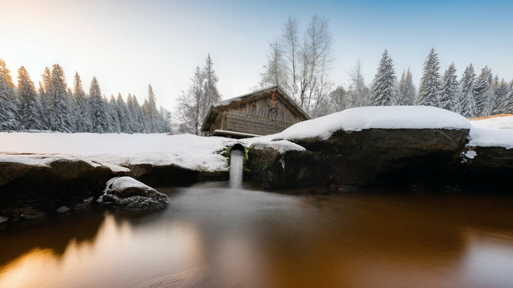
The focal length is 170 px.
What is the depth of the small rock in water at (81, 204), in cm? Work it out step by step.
Endpoints: (73, 206), (92, 199)
True size ≈ 46.8 cm
Size in the image = sqrt((92 - 73)^2 + (206 - 199)^2) = 20 px
Distance = focal length * true size / size in the image = 170 * 46.8 / 20 = 397.8 cm
